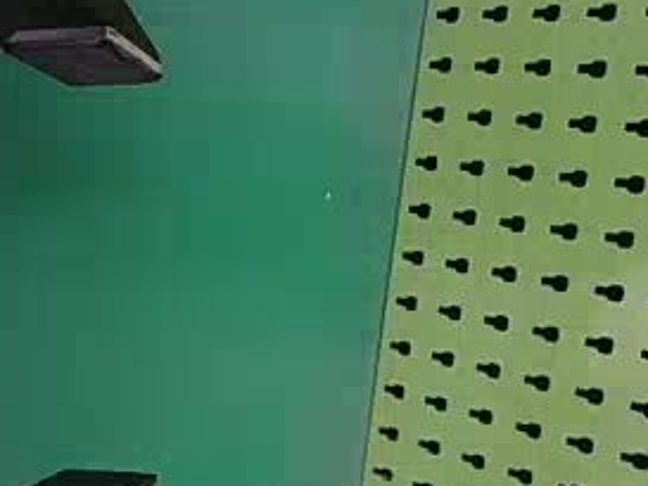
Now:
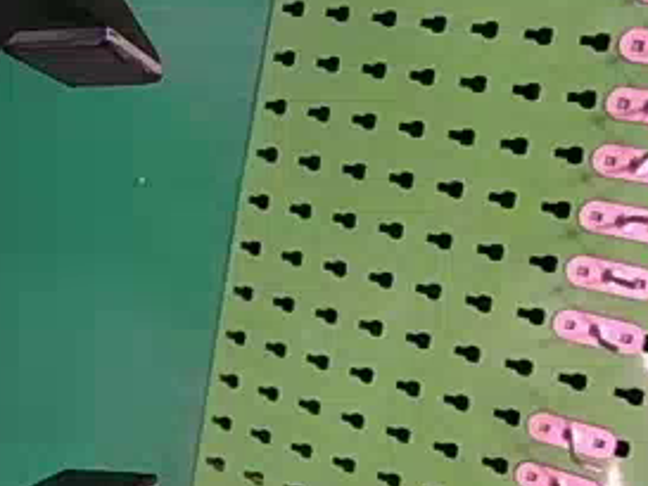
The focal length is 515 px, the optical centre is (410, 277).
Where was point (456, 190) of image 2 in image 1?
[637, 185]
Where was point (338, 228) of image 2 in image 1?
[505, 233]
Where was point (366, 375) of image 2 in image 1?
[542, 383]
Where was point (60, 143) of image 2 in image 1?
[272, 165]
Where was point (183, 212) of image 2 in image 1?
[358, 225]
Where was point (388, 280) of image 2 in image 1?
[563, 284]
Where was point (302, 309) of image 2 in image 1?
[470, 317]
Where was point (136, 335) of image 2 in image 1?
[323, 348]
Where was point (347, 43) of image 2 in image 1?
[507, 43]
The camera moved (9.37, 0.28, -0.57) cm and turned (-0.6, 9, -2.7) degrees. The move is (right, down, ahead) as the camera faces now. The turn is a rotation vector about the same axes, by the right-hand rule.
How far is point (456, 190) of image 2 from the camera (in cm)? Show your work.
Match in image 1: (637, 185)
Lens distortion: small
With the camera's turn undone = (637, 185) rotated by (0.6, -9, 2.7) degrees = (550, 193)
Parallax in x = 550 - 456 = 94 px
Pixels from centre = 550 - 410 = 140 px
Depth = (focal length * move right - pixels from centre * move ahead) / parallax = (515 * 9.37 - 140 * (-0.57)) / 94 = (4825.55 - (-79.8)) / 94 = 4905.35 / 94 = 52.2 cm
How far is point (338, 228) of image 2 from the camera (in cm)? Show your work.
Match in image 1: (505, 233)
Lens distortion: small
With the camera's turn undone = (505, 233) rotated by (0.6, -9, 2.7) degrees = (425, 231)
Parallax in x = 425 - 338 = 87 px
Pixels from centre = 425 - 410 = 15 px
Depth = (focal length * move right - pixels from centre * move ahead) / parallax = (515 * 9.37 - 15 * (-0.57)) / 87 = (4825.55 - (-8.55)) / 87 = 4834.1 / 87 = 55.6 cm
